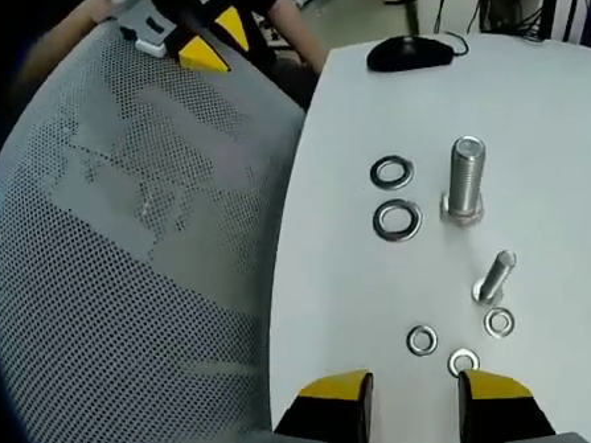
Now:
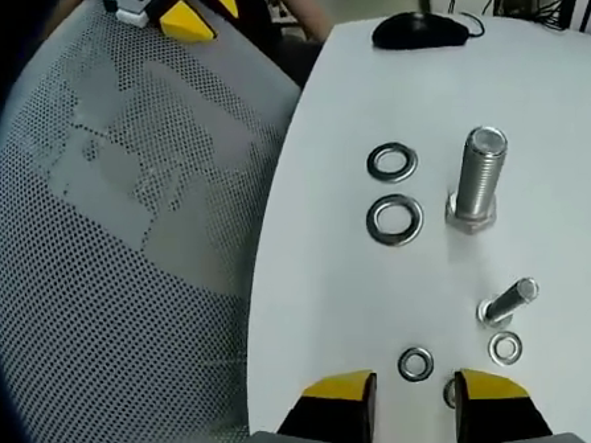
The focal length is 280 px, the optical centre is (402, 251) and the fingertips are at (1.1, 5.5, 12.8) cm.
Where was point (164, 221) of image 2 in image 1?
[169, 240]
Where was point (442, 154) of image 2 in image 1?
[434, 162]
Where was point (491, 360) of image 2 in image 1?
[487, 333]
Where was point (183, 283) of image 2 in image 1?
[192, 294]
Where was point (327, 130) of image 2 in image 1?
[332, 148]
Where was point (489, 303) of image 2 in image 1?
[482, 283]
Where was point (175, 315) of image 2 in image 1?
[183, 323]
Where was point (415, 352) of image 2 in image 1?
[421, 329]
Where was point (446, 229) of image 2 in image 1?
[441, 225]
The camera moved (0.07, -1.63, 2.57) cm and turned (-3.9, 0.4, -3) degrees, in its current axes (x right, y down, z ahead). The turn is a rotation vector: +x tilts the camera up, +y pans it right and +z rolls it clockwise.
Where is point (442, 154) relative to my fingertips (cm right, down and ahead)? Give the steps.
Same point in image 1: (434, 162)
Lens distortion: too large to triangulate
Depth by eye: about 19.2 cm
Right of the camera: about 2.9 cm
Down from the camera: about -7.0 cm
Offset = (right, down, depth) - fingertips = (2.9, -7.0, 19.2) - (1.1, 5.5, 12.8) = (1.8, -12.5, 6.4) cm
Between the fingers? no
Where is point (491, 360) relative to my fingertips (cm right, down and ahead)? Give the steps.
Same point in image 1: (487, 333)
Lens distortion: too large to triangulate
Depth by eye: about 13.9 cm
Right of the camera: about 4.8 cm
Down from the camera: about 6.0 cm
Offset = (right, down, depth) - fingertips = (4.8, 6.0, 13.9) - (1.1, 5.5, 12.8) = (3.7, 0.5, 1.1) cm
Between the fingers? maybe
